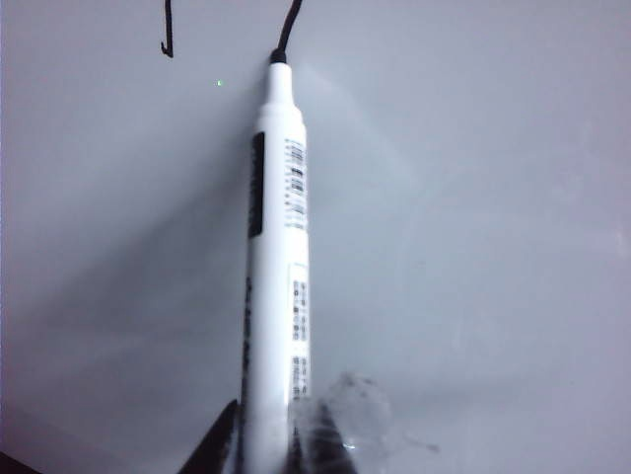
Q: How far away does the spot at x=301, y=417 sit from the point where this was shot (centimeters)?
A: 8.9 centimeters.
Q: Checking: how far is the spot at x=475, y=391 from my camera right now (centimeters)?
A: 16.7 centimeters.
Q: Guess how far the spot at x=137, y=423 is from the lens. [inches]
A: 9.9 inches.
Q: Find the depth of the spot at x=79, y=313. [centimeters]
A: 22.2 centimeters.
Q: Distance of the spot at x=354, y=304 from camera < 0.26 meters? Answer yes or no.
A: Yes.
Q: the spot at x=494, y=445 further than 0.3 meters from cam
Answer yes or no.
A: No.
